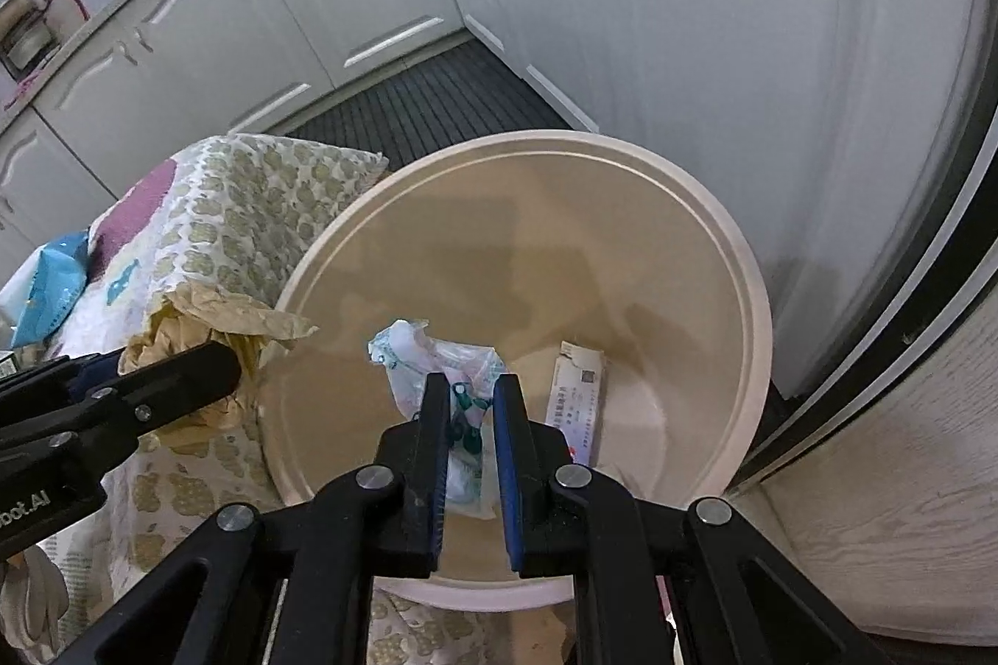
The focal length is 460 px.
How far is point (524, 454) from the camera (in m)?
0.087
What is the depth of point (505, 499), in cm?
8.1
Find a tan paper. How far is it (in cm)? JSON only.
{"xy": [224, 322], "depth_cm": 13.6}
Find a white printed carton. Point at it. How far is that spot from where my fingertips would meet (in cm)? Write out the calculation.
Where the fingertips would meet: pixel (466, 401), depth ≈ 12.9 cm
White printed carton: pixel (577, 400), depth ≈ 40.7 cm
Forward = object depth - fingertip depth = 40.7 - 12.9 = 27.8 cm
Right of the fingertips ≈ 10.6 cm
Down from the fingertips ≈ 8.0 cm
Straight-line distance = sqrt(forward^2 + right^2 + down^2) = sqrt(27.8^2 + 10.6^2 + 8.0^2) = 30.8 cm
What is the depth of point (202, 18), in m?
1.018
